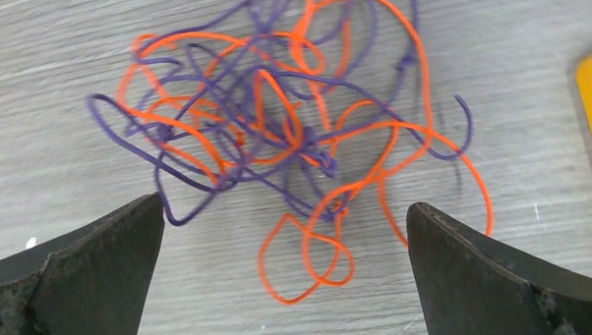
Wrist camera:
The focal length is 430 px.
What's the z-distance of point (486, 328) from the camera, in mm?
About 91 millimeters.

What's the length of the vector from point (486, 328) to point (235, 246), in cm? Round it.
I'd say 14 centimeters.

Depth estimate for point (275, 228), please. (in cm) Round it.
Roughly 21 centimeters from the viewpoint.

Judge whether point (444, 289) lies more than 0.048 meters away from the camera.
yes

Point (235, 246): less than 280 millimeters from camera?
yes

